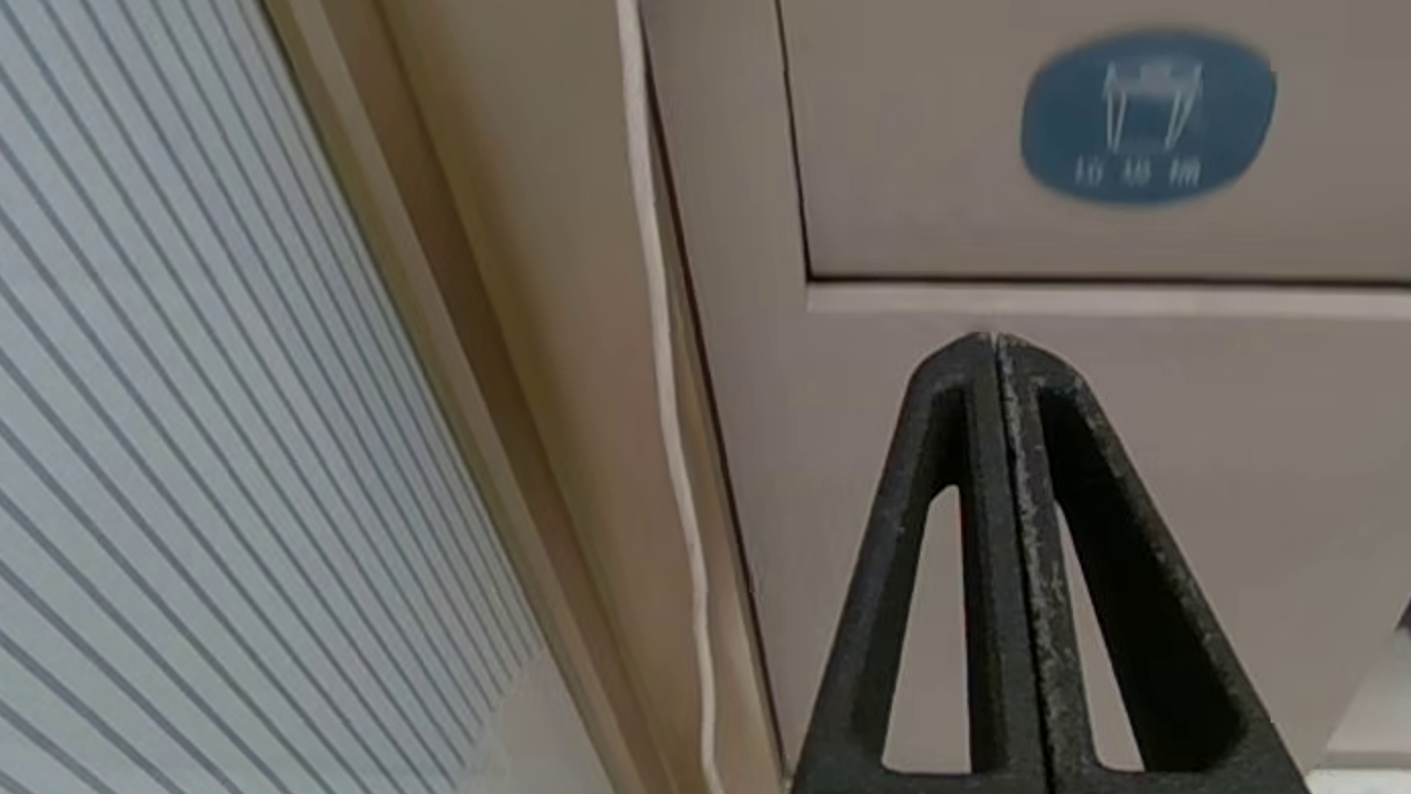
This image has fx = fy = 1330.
(1) Does the blue oval sticker at 1155,100 stretch wider than 2.8 in?
Solution: yes
